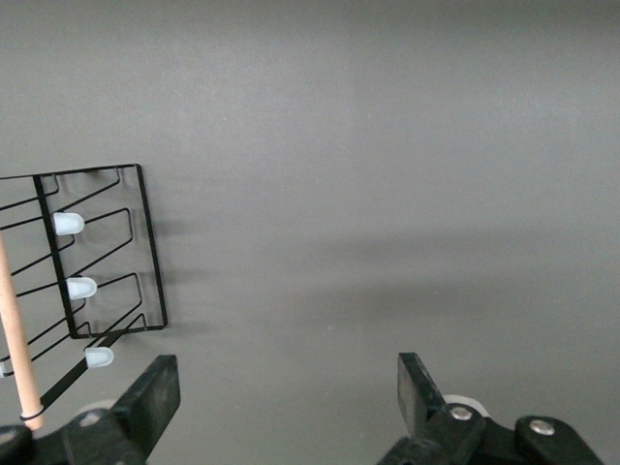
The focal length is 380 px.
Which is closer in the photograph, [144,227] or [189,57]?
[189,57]

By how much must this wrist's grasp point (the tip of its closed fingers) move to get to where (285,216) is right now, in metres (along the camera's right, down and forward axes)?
(-0.026, -0.089, 0.331)

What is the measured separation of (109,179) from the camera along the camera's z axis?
0.48 metres

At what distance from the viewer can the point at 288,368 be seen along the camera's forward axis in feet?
1.77

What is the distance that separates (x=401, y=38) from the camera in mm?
455

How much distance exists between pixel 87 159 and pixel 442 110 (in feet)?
1.49

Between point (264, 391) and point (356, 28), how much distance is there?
503 mm

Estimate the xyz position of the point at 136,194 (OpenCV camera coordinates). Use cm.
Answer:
(-22.9, -5.5, 48.3)

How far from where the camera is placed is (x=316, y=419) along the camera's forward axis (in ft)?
1.83

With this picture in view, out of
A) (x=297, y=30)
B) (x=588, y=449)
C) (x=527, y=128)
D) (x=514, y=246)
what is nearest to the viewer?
(x=588, y=449)

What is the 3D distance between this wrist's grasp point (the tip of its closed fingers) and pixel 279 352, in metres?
0.39

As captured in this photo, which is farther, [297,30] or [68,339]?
[68,339]

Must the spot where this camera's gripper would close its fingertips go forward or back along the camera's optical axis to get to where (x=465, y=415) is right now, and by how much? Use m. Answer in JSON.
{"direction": "back", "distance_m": 0.061}

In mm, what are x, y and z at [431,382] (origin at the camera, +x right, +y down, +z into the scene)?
(39, 48, 124)

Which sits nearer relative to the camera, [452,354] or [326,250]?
[326,250]

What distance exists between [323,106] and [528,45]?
10.45 inches

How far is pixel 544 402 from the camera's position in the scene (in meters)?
0.56

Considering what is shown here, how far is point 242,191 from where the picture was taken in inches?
19.15

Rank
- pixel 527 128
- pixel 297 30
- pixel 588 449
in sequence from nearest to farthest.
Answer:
pixel 588 449
pixel 297 30
pixel 527 128

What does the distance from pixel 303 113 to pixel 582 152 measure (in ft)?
1.21

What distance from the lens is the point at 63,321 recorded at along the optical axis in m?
0.51

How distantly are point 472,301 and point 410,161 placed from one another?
0.713 ft

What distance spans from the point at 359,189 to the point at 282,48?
0.20 m

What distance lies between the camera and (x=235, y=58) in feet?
1.49

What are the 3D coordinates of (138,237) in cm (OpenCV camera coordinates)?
(-23.2, 0.2, 49.5)

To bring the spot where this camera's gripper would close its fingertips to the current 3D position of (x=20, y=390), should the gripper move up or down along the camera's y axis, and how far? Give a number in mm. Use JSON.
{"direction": "down", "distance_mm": 58}

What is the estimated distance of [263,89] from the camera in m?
0.46
